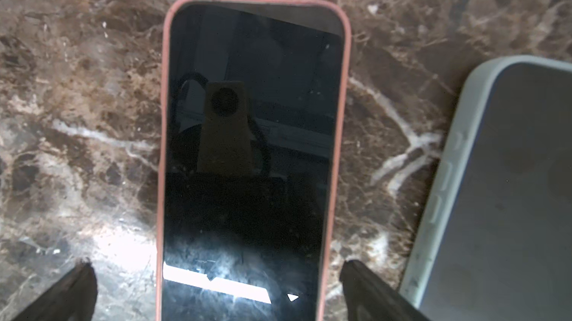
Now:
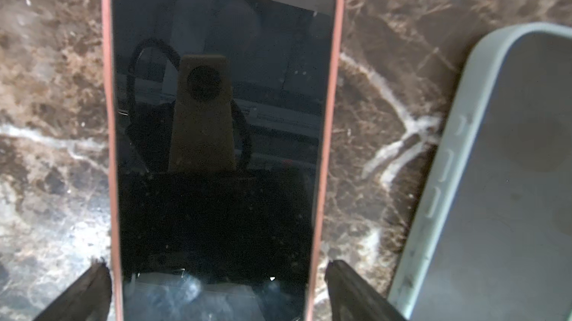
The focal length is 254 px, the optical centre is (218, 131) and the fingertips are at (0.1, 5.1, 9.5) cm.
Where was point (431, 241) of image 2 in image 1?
[434, 244]
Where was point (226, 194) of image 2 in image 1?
[251, 191]
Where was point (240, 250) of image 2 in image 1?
[262, 240]
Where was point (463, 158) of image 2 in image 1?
[460, 169]
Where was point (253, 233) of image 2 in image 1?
[273, 227]
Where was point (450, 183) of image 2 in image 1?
[450, 192]
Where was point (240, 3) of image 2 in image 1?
[266, 38]
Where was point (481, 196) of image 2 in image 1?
[479, 206]
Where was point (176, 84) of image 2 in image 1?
[202, 102]
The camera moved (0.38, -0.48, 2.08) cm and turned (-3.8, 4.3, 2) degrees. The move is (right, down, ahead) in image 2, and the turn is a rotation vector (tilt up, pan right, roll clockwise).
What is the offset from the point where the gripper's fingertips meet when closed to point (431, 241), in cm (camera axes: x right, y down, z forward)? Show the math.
Match in image 1: (434, 244)
Lens distortion: small
With the camera's turn undone = (434, 244) rotated by (3.8, -4.3, -2) degrees = (401, 212)
Parallax in x = 401 - 431 = -30 px
Pixels from centre = 401 - 218 = 183 px
Depth = (focal length * move right - pixels from centre * move ahead) / parallax = (254 * 0.38 - 183 * 2.08) / (-30) = (96.52 - 380.64) / (-30) = -284.12 / (-30) = 9.5 cm
Right of the camera ≈ 8.0 cm
Down from the camera ≈ 3.8 cm
From the fingertips = (right, down, depth) - fingertips = (8.0, 3.8, 9.5) - (0.1, 5.1, 9.5) = (7.9, -1.3, 0.0) cm
Would closing now pinch that exact spot? no
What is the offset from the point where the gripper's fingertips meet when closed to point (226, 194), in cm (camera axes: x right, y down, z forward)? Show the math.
Match in image 1: (251, 191)
Lens distortion: small
With the camera's turn undone = (251, 191) rotated by (3.8, -4.3, -2) degrees = (233, 172)
Parallax in y = 172 - 194 = -22 px
Pixels from centre = 172 - 131 = 41 px
Depth = (focal length * move down - pixels from centre * move ahead) / parallax = (254 * (-0.48) - 41 * 2.08) / (-22) = (-121.92 - 85.28) / (-22) = -207.2 / (-22) = 9.4 cm
Right of the camera = (x - centre x) * depth / focal length = (226 - 218) * 9.4 / 254 = 0.3 cm
Down from the camera = (y - centre y) * depth / focal length = (194 - 131) * 9.4 / 254 = 2.3 cm
From the fingertips = (right, down, depth) - fingertips = (0.3, 2.3, 9.4) - (0.1, 5.1, 9.5) = (0.2, -2.8, -0.1) cm
Would closing now pinch that exact spot? no
